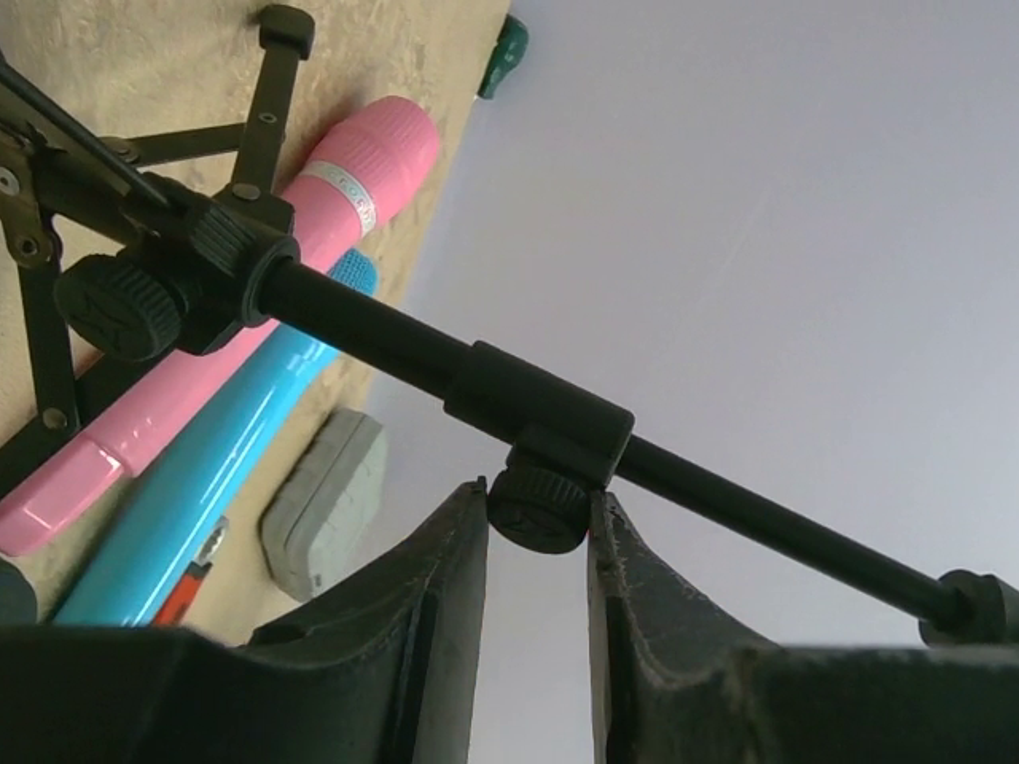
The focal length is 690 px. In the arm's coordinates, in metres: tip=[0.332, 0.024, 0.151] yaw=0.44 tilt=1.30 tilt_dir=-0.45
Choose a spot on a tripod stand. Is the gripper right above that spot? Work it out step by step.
Tripod stand: pixel (204, 274)
Where the gripper would land: (178, 341)
Gap right in the picture ~ 0.016 m
Gap up in the picture ~ 0.001 m
Picture right, in the arm's axes = (cos(yaw), sin(yaw)) = (cos(0.44), sin(0.44)) = (0.905, 0.426)
Picture up, in the arm's axes = (-sin(yaw), cos(yaw)) = (-0.426, 0.905)
Move = gap right * picture right + gap up * picture up = 0.016 * (0.905, 0.426) + 0.001 * (-0.426, 0.905) = (0.014, 0.008) m
New position = tip + move = (0.332, 0.024) + (0.014, 0.008) = (0.346, 0.032) m
Distance to move = sqrt(0.014**2 + 0.008**2) = 0.016 m
Lined up (within 0.02 m)? 0.016 < 0.02, so yes
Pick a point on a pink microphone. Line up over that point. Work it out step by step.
Pink microphone: pixel (373, 158)
Where the gripper would land: (178, 341)
Gap right in the picture ~ 0.064 m
Gap up in the picture ~ -0.156 m, ignoring height (the point only appears above the landing spot because of the viewpoint)
Picture right, in the arm's axes = (cos(yaw), sin(yaw)) = (cos(0.44), sin(0.44)) = (0.905, 0.426)
Picture up, in the arm's axes = (-sin(yaw), cos(yaw)) = (-0.426, 0.905)
Move = gap right * picture right + gap up * picture up = 0.064 * (0.905, 0.426) + (-0.156) * (-0.426, 0.905) = (0.124, -0.114) m
New position = tip + move = (0.332, 0.024) + (0.124, -0.114) = (0.456, -0.090) m
Distance to move = sqrt(0.124**2 + (-0.114)**2) = 0.168 m
Lined up already (within 0.02 m)? 0.168 >= 0.02, so no
